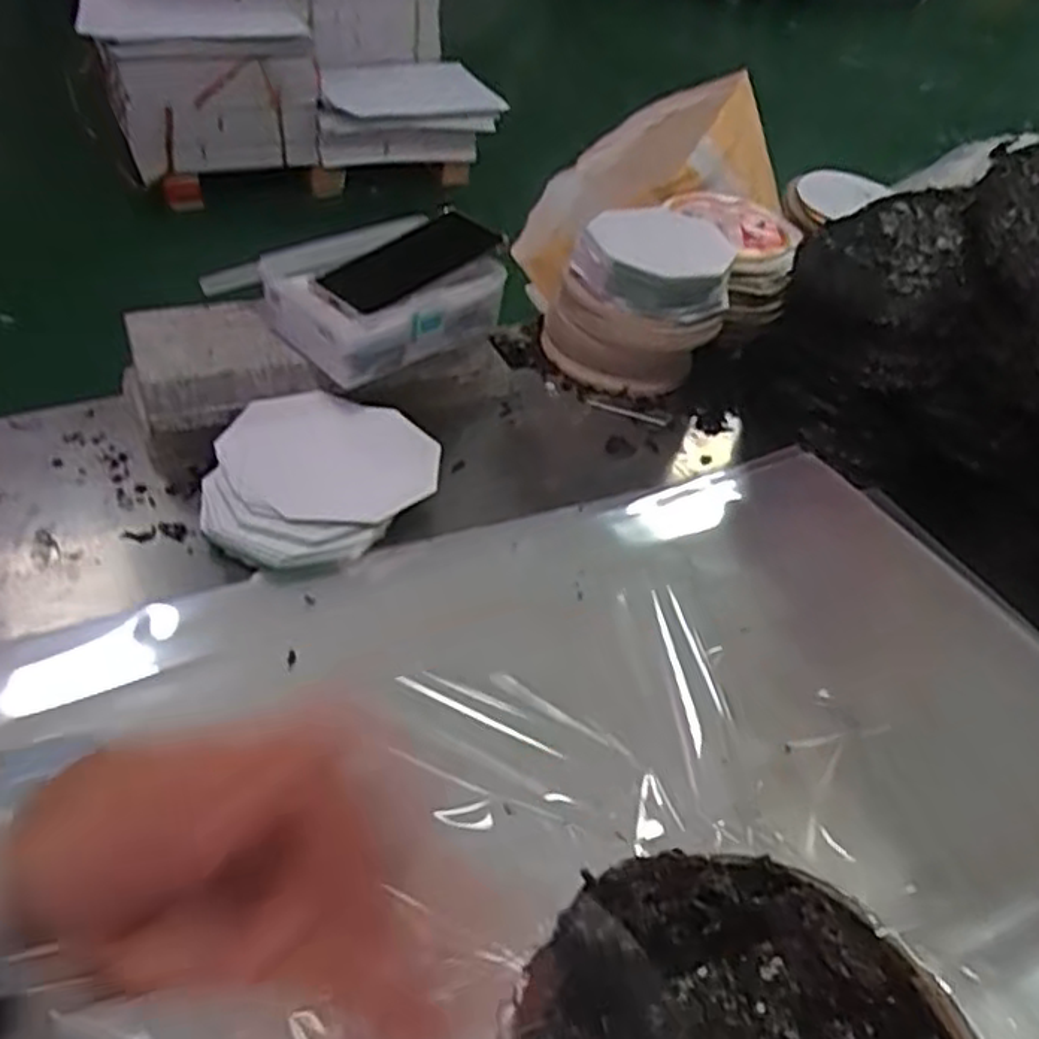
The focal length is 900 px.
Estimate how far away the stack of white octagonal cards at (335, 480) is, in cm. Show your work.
Edges: (202, 480), (439, 480)
Physical span ≈ 18.8 cm
Span in pixels = 439 - 202 = 237 px
Distance = focal length * physical span / span in pixels = 900 * 18.8 / 237 = 71.4 cm
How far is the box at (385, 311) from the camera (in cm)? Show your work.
Edges: (272, 327), (502, 244)
Physical span ≈ 21.3 cm
Span in pixels = sqrt((502 - 272)^2 + (327 - 244)^2) = 245 px
Distance = focal length * physical span / span in pixels = 900 * 21.3 / 245 = 78.2 cm
